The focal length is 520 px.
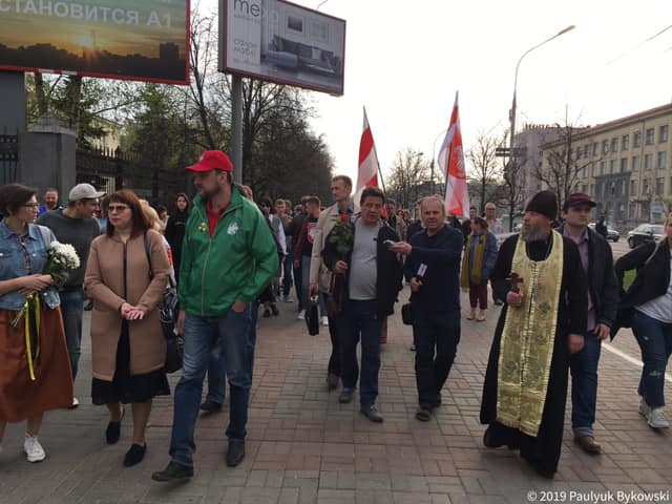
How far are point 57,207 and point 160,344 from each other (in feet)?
20.7

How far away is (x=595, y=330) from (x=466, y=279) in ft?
16.5

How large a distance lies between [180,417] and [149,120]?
23.1 meters

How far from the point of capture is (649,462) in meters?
3.74

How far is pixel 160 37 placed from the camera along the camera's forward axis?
14.1m

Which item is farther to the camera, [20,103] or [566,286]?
[20,103]

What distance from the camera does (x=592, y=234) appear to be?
4.14 meters

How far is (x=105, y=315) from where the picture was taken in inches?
140

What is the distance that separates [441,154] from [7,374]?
605 centimetres

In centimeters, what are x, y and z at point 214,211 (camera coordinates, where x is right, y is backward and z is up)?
(-84, -358, 28)

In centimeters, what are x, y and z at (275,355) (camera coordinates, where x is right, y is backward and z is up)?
(-74, -631, -126)

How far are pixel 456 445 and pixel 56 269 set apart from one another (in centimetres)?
322

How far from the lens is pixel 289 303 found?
409 inches

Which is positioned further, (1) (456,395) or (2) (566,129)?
(2) (566,129)

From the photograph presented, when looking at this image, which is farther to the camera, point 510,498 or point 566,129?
point 566,129

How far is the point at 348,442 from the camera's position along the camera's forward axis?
3.97m

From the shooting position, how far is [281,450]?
3787 millimetres

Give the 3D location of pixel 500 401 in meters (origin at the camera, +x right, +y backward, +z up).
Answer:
(1.19, -3.75, -1.09)

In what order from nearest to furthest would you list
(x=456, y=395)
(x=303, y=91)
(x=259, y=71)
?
1. (x=456, y=395)
2. (x=259, y=71)
3. (x=303, y=91)

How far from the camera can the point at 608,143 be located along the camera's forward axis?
75.1 m

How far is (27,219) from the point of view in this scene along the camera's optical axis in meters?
3.64

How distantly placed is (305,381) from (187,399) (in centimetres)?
216

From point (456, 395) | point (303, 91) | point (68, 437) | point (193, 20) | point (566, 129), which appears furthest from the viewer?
point (303, 91)
